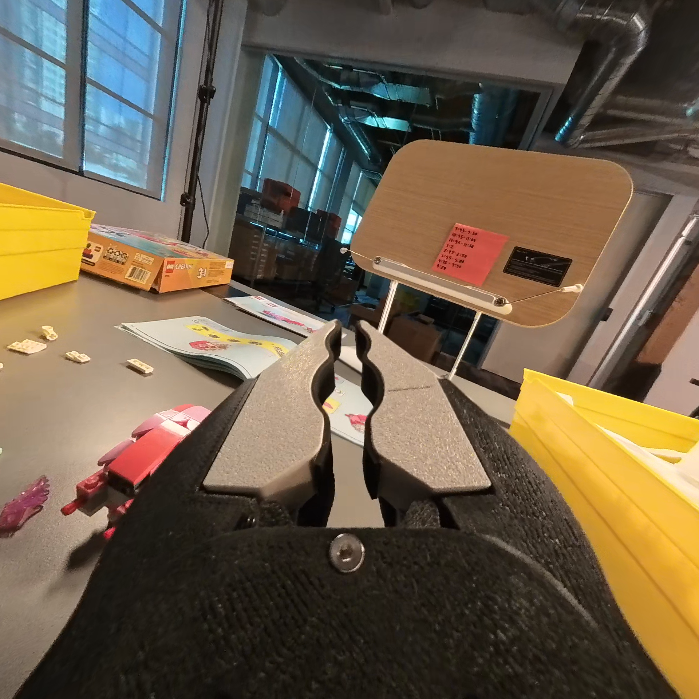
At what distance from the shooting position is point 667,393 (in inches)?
126.08

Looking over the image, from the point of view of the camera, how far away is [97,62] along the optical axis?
2.301 m

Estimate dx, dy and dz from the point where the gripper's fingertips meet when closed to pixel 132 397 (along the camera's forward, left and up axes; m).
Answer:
(0.086, 0.177, -0.053)

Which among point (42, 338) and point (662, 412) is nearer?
point (42, 338)

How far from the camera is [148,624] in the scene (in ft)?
0.140

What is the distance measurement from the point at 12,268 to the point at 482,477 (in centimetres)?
47.3

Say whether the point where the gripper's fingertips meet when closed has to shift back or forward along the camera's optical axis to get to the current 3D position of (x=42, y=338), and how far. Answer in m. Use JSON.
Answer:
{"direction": "forward", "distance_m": 0.120}

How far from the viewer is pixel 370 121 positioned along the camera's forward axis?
4145mm

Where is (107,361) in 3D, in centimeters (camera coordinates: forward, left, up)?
(27.4, 22.6, -1.1)

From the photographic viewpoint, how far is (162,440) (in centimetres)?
15.0

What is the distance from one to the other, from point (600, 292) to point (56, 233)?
4.398 meters

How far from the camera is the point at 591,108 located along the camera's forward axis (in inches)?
92.04

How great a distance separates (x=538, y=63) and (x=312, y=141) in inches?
145.84

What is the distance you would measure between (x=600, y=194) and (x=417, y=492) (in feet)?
1.595

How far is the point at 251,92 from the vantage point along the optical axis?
3098mm

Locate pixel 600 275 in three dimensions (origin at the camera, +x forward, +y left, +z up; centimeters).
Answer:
(330.4, -283.2, 83.1)

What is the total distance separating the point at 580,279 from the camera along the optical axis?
0.365m

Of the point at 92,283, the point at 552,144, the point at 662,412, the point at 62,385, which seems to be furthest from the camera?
the point at 552,144

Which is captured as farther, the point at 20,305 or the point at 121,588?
the point at 20,305

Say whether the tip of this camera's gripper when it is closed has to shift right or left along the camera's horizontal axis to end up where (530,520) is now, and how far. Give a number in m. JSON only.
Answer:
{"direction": "right", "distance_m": 0.036}

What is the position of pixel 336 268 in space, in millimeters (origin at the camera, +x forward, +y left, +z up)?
(4078, 180, 1131)

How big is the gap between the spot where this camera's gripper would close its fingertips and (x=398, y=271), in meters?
0.316

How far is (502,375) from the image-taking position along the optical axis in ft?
12.490

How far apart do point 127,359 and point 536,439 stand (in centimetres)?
41.7

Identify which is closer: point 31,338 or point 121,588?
point 121,588

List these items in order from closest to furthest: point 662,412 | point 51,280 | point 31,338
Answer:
point 31,338
point 662,412
point 51,280

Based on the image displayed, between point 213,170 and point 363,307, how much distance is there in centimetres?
211.1
